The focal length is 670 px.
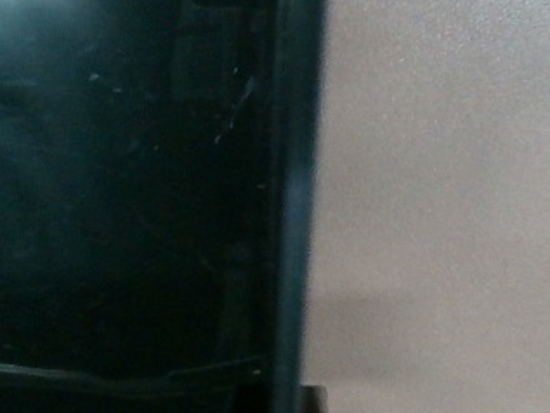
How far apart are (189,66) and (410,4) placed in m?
0.062

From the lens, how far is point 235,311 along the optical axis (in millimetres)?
195

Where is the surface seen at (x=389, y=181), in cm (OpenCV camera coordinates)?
(3.4, -0.7, 19.5)

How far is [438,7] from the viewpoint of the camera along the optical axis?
178 mm

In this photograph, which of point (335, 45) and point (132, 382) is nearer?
point (335, 45)

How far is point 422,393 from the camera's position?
8.49 inches

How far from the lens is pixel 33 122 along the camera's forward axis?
0.596 feet

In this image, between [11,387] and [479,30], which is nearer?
[479,30]

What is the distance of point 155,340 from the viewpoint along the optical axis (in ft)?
0.652

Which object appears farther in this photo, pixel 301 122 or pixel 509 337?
pixel 509 337

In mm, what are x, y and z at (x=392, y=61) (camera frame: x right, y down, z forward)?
(33, -40, 184)

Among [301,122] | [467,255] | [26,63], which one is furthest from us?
[467,255]

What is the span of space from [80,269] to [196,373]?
4.5 cm

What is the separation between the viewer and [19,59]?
0.579 ft

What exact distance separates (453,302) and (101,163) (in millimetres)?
112

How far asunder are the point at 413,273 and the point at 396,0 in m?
0.081

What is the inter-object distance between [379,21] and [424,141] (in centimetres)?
3.6

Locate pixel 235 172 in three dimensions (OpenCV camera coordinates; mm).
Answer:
(-10, -9, 182)

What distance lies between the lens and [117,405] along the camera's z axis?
0.670 ft

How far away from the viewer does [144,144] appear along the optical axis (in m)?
0.182

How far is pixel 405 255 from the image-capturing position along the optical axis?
0.202m

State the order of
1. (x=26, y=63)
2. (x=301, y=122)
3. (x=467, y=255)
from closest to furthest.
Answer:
(x=301, y=122) < (x=26, y=63) < (x=467, y=255)

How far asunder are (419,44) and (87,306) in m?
0.119
